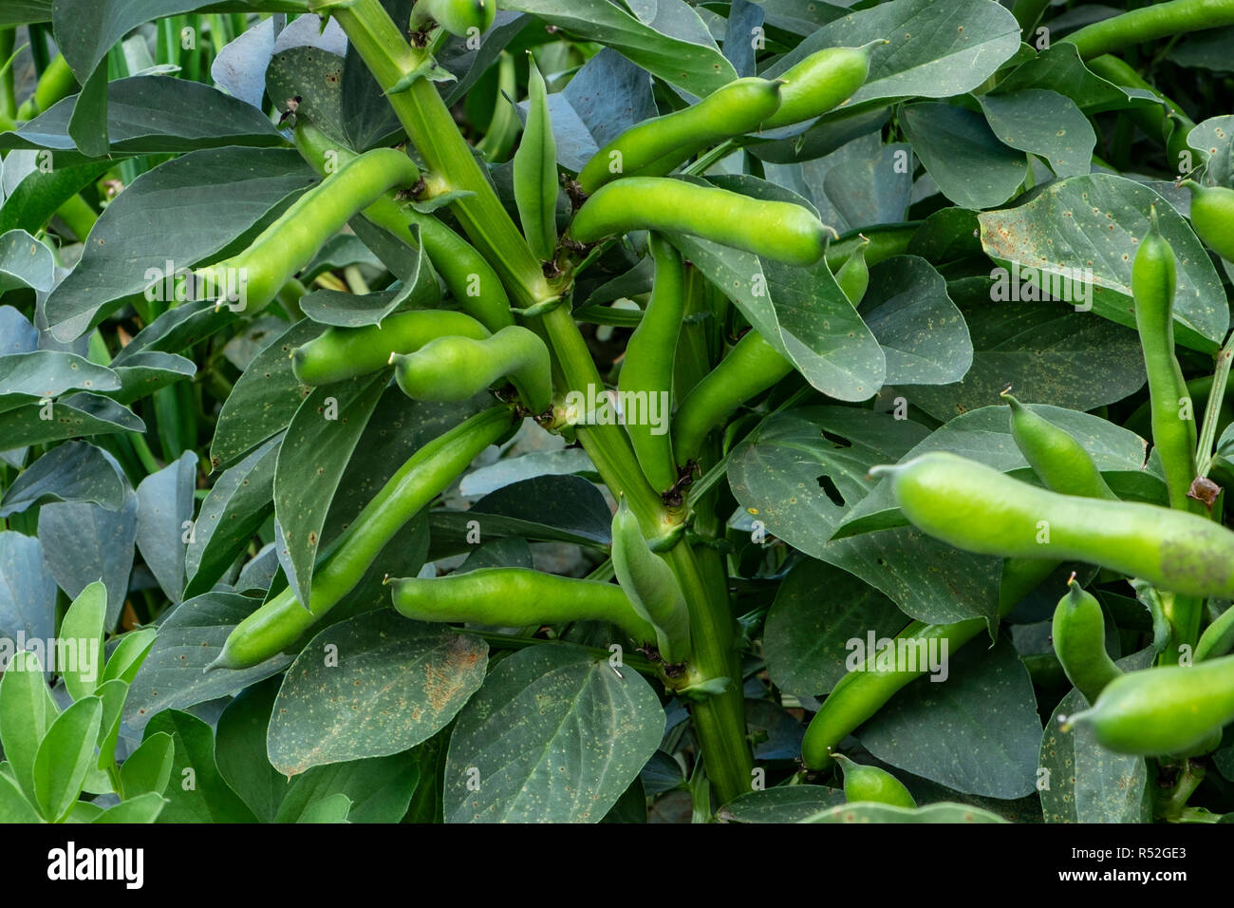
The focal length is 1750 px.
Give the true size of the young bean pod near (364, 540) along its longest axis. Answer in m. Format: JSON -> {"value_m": 0.116}
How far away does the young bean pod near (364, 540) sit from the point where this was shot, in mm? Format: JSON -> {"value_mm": 509}
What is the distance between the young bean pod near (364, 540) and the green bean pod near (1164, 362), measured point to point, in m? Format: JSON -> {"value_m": 0.229}
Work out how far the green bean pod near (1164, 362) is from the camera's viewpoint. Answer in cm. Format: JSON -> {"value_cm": 46.6}
